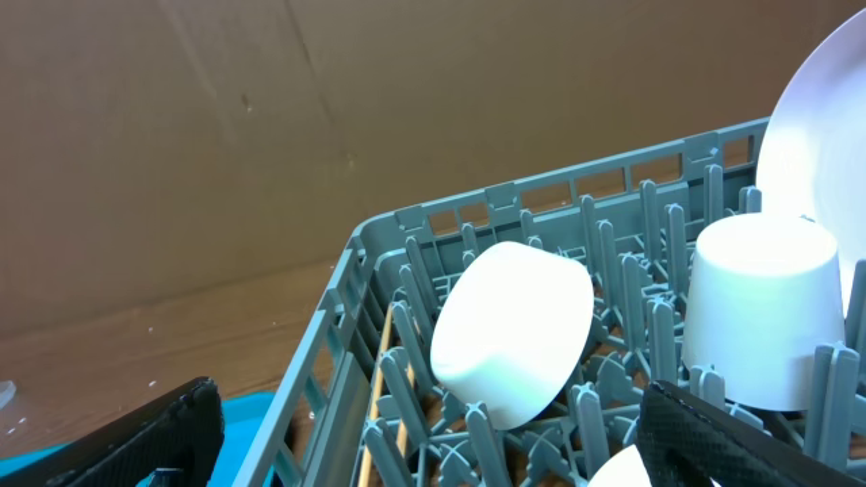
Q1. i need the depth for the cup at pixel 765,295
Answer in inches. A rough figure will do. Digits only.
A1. 8

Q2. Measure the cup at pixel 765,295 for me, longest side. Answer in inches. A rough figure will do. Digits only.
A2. 4

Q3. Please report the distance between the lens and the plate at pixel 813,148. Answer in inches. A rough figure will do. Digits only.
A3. 12

